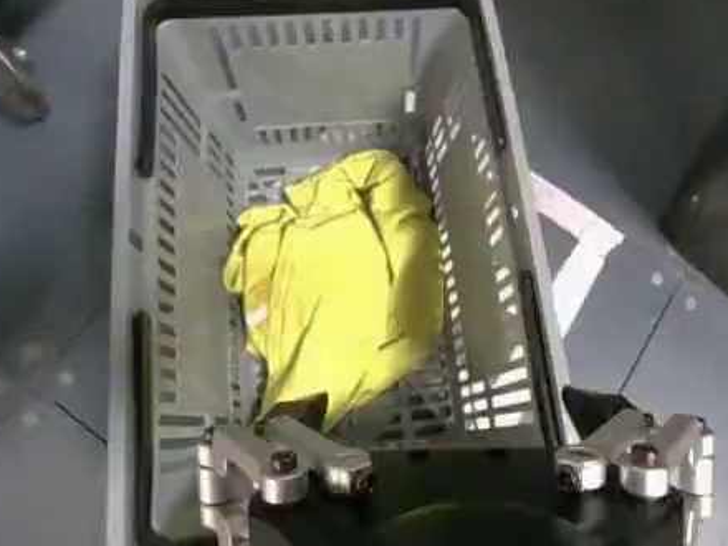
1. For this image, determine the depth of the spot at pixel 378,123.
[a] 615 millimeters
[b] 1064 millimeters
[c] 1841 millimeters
[a] 615 millimeters
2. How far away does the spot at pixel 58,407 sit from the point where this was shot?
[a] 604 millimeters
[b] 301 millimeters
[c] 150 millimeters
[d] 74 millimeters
[a] 604 millimeters
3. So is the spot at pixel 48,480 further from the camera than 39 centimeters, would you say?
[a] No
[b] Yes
[b] Yes
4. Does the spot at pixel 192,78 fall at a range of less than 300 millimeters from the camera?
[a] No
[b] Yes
[a] No
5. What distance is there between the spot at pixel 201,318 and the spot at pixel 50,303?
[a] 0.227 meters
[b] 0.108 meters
[a] 0.227 meters
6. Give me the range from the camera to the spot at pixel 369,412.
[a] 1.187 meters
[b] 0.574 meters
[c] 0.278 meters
[b] 0.574 meters
